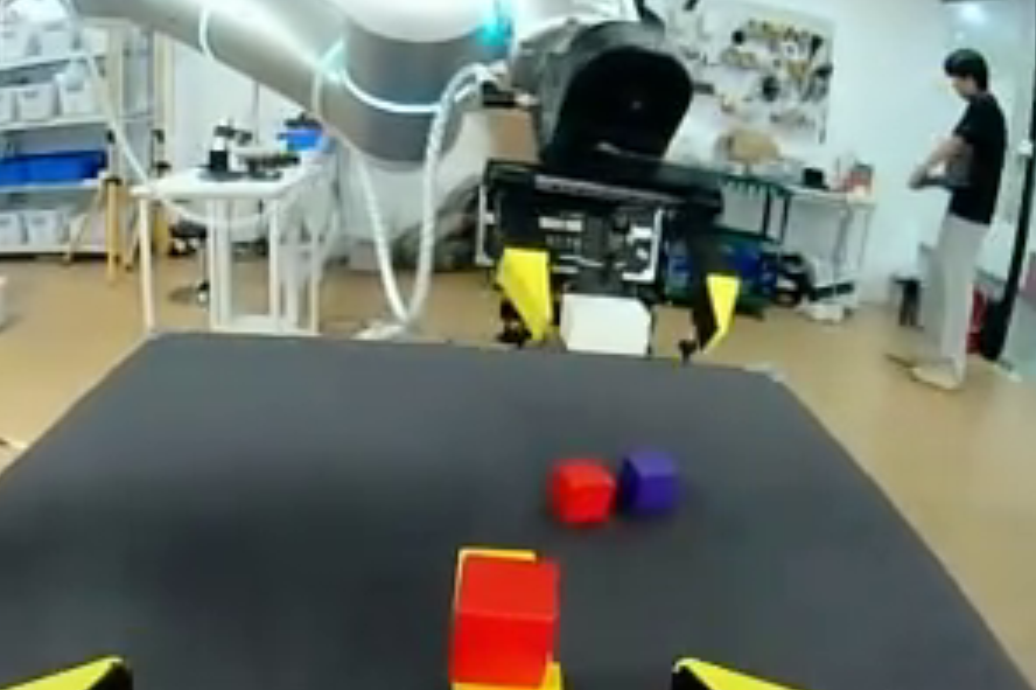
How far is the red cube near [512, 597] from the small purple cube near [652, 474]? Give it in cm. Round it.
Answer: 29 cm
With the gripper opened to 4 cm, will the red cube near [512, 597] fit between the fingers? True or false?
Answer: True
What distance separates the small purple cube near [652, 474] from the camera? Give it in cm. Round it.
Answer: 48 cm
